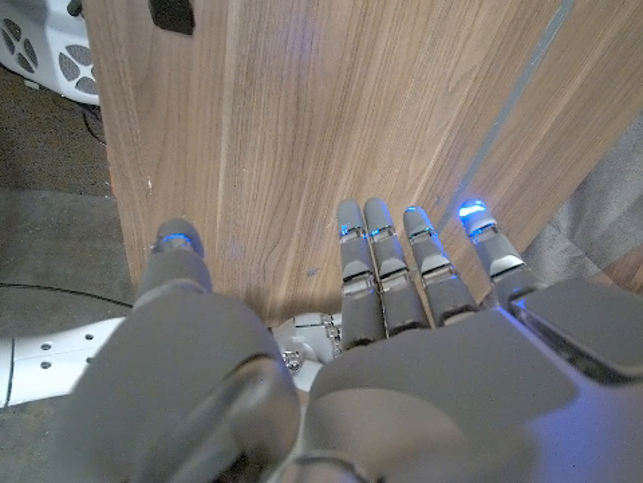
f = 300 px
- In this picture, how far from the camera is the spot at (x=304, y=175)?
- About 383 millimetres.
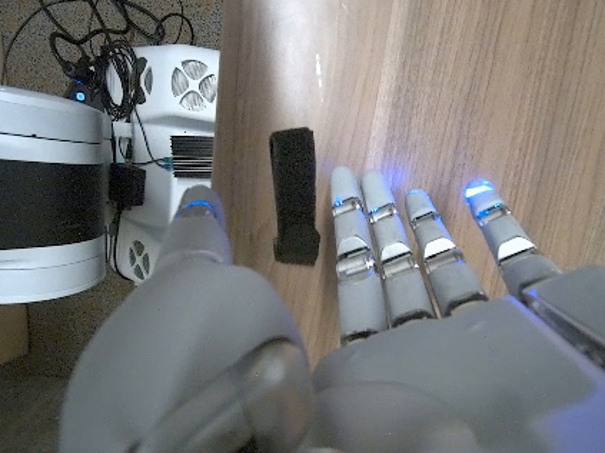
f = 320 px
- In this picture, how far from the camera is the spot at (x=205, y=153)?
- About 773 millimetres.
